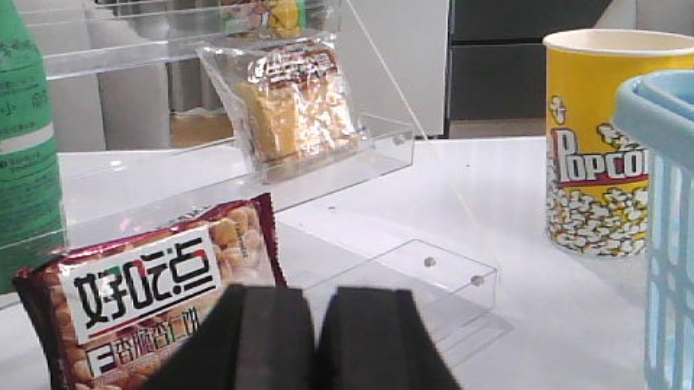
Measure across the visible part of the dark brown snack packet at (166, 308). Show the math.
Real size ≈ 13.1 cm
Edges: (44, 349), (279, 271)
Size in pixels = √((279 - 44)² + (349 - 271)²) = 248 px
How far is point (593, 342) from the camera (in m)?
0.485
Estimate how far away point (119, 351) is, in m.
0.337
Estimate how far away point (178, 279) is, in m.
0.360
